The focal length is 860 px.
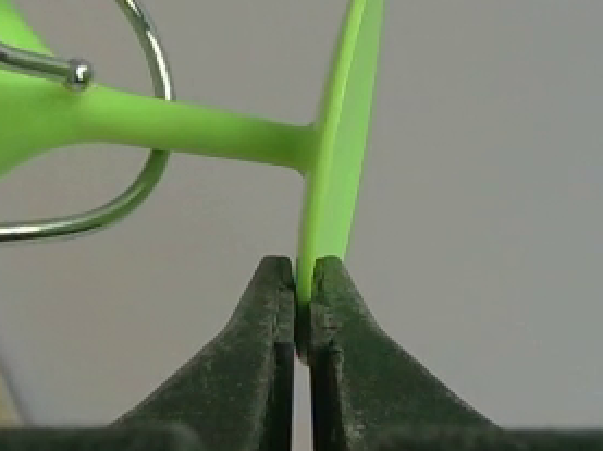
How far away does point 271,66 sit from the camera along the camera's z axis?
0.43m

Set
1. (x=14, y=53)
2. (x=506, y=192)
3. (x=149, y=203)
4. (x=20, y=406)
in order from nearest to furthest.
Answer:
1. (x=14, y=53)
2. (x=506, y=192)
3. (x=149, y=203)
4. (x=20, y=406)

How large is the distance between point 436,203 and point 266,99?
0.334 feet

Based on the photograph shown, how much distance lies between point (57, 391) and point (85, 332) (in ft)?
0.20

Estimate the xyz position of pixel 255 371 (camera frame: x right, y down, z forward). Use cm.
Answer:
(-0.5, 1.6, 9.4)

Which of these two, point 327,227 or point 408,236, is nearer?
point 327,227

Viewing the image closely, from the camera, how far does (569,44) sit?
37.8 centimetres

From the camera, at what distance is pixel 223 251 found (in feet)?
1.61

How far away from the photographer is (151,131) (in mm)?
157

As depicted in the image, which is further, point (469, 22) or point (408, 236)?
point (408, 236)

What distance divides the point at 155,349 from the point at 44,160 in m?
0.14

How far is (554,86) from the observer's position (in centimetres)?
38.8

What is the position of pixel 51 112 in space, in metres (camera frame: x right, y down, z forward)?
(-0.046, -0.021, 0.158)

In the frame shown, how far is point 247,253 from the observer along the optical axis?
48.6cm

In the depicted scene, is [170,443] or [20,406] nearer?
[170,443]

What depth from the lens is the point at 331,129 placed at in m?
0.15

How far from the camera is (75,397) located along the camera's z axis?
582mm

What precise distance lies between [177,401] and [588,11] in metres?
0.33

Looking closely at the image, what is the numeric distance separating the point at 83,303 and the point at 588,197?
1.026ft

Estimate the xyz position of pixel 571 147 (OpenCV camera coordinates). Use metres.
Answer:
(0.126, -0.037, 0.398)

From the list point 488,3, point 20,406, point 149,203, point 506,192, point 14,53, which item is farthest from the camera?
point 20,406

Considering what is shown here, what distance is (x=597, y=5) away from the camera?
36.7cm

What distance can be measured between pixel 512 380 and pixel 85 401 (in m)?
0.29
